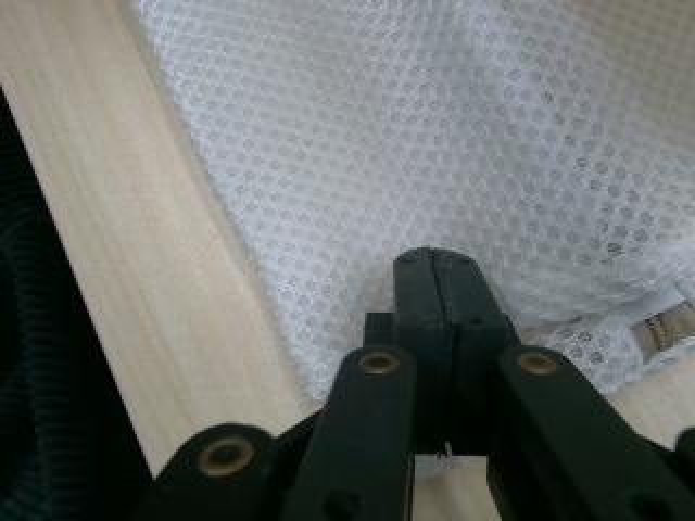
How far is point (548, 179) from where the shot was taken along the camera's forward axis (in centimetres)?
10.4

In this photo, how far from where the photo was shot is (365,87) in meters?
0.13

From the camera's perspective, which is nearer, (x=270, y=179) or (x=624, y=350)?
(x=624, y=350)

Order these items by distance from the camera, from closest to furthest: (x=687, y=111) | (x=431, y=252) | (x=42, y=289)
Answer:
(x=431, y=252) → (x=687, y=111) → (x=42, y=289)

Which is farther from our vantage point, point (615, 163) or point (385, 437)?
point (615, 163)

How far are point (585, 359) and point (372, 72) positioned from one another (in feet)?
0.29

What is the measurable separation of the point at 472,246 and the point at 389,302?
0.02m

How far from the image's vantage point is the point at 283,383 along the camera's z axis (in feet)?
0.39

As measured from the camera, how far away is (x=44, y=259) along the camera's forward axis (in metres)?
0.14

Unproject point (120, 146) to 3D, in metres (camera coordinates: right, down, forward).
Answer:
(-0.063, -0.032, 0.138)

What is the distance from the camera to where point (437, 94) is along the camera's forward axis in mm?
120

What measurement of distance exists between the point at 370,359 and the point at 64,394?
104mm

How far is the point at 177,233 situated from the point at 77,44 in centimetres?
6.9

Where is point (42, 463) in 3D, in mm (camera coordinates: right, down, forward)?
(-76, 51, 125)

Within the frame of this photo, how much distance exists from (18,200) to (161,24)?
0.214ft

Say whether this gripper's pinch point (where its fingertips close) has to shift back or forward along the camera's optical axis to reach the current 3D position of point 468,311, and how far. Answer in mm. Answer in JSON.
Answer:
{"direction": "back", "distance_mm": 44}

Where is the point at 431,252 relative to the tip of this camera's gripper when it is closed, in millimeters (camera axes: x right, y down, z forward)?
(-3, -8, -19)

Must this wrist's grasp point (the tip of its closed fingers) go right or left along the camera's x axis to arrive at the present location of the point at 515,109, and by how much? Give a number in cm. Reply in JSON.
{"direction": "right", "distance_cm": 2.3}

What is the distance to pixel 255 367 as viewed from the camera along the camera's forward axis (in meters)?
0.12

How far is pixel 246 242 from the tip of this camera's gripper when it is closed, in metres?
0.05

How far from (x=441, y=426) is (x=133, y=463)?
9.5cm

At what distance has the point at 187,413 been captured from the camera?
0.395 ft

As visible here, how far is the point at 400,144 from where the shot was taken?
11.8 cm

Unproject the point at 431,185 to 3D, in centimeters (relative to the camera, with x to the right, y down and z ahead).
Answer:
(2.0, -1.7, 10.9)

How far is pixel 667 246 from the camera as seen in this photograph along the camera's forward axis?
0.337 ft

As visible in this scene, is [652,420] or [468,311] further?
[652,420]

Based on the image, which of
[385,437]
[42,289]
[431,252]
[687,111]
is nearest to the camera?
[385,437]
